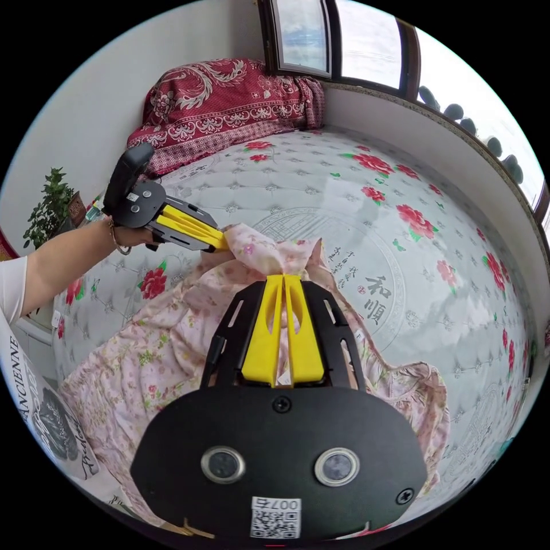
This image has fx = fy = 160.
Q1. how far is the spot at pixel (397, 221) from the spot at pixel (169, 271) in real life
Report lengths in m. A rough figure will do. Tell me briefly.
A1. ~0.57 m

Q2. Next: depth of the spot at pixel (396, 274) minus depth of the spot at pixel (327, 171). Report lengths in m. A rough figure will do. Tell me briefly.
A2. About -0.18 m.

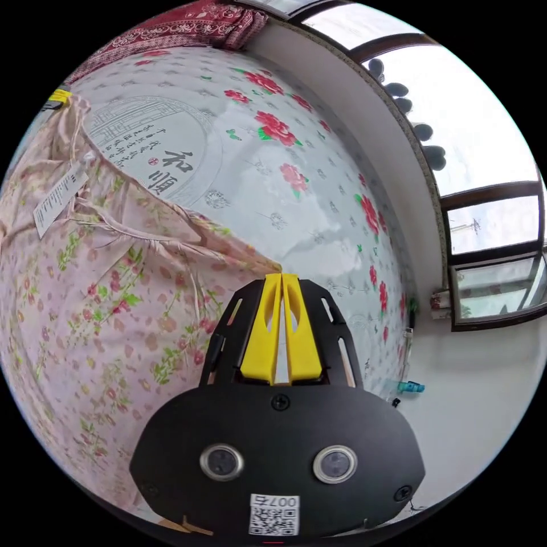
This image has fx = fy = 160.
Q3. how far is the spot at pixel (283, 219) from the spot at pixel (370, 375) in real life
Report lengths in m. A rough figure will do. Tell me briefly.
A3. ~0.63 m

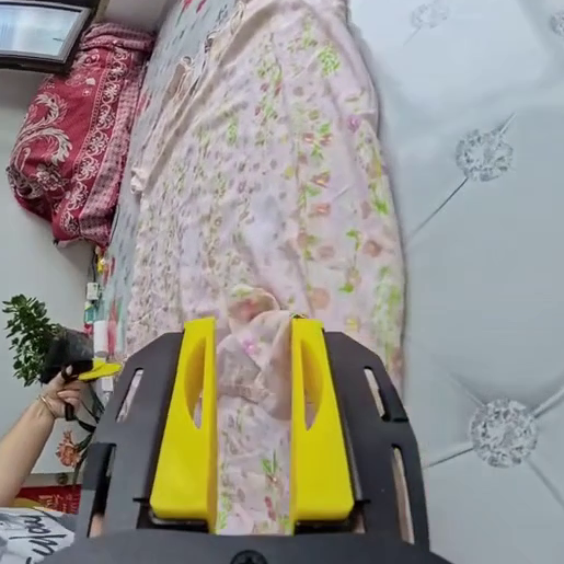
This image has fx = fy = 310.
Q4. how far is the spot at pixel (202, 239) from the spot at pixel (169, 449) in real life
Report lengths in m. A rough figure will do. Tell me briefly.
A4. ~0.36 m

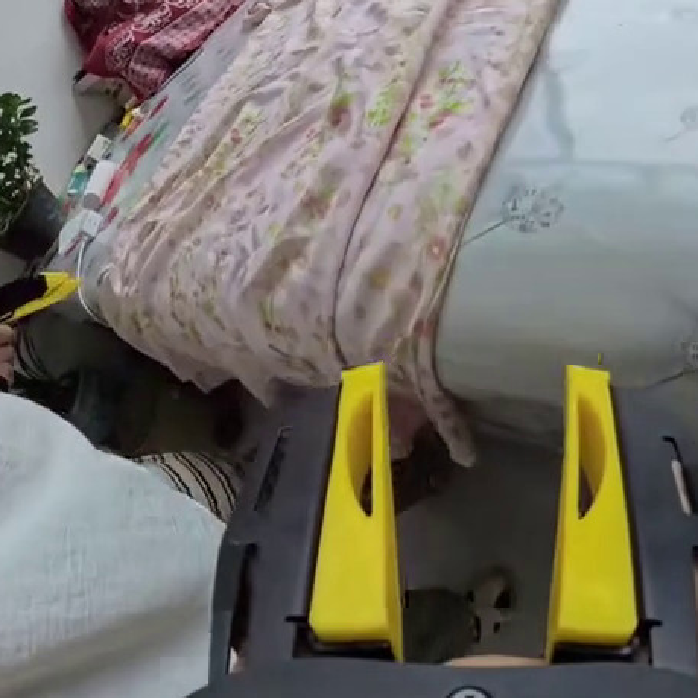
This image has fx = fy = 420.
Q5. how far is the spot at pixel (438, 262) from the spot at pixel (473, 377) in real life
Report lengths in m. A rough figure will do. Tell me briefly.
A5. ~0.06 m

